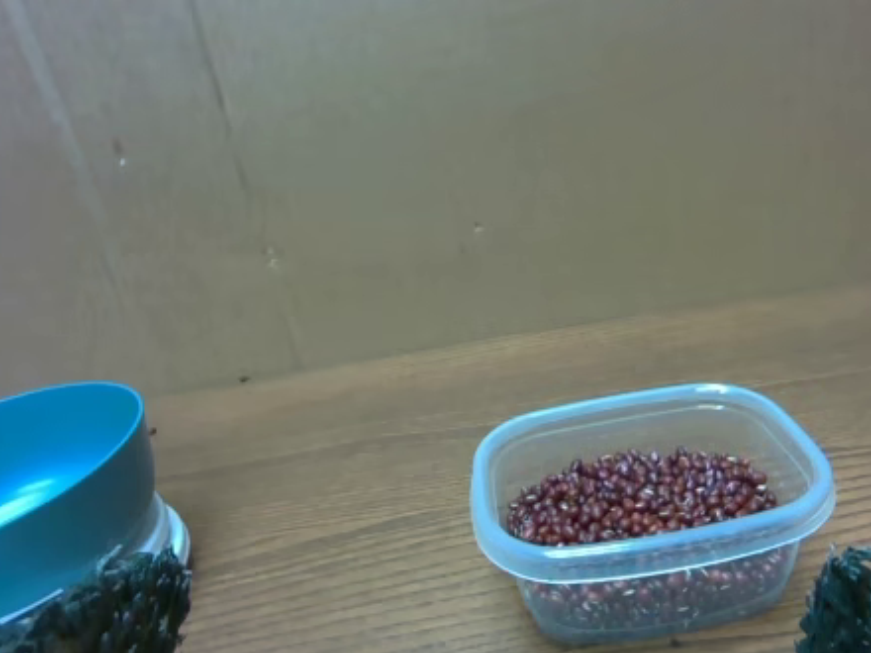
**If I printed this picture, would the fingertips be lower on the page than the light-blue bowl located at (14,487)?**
Yes.

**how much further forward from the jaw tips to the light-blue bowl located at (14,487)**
The light-blue bowl located at (14,487) is 25.4 cm ahead.

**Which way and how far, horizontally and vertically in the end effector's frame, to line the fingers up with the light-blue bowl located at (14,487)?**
To center the light-blue bowl located at (14,487) on the tool axis, the gripper moves 30.8 cm to the left and 17.1 cm down.

